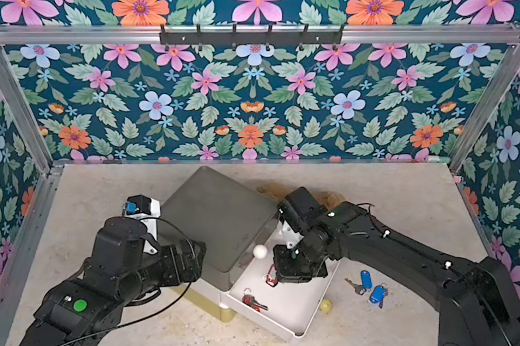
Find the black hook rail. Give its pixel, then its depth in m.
(233, 37), 0.942 m
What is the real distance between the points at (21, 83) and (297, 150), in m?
0.750
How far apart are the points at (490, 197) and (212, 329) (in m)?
0.797
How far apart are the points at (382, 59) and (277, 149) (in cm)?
37.1
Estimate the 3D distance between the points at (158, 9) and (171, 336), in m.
0.705
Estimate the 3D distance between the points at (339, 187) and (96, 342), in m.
0.869
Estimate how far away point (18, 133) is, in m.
1.146
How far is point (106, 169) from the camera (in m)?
1.228
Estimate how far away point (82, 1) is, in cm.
90.8
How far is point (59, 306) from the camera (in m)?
0.511
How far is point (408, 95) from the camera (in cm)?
110.4
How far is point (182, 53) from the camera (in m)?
1.010
